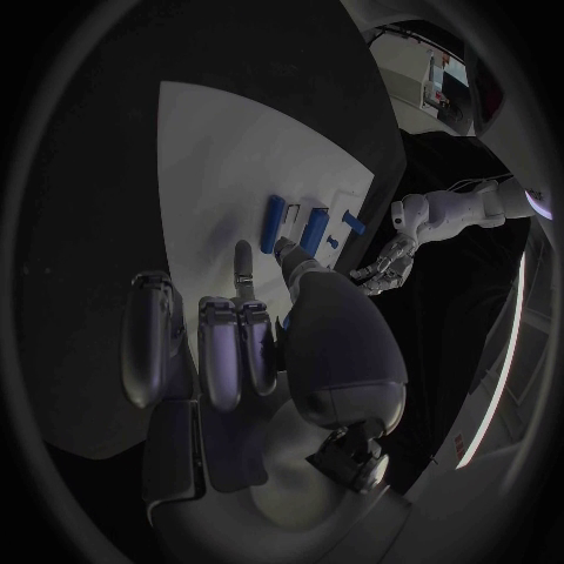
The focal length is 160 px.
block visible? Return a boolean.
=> True
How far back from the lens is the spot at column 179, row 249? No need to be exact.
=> Around 110 mm.
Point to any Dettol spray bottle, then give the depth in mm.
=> Not found.
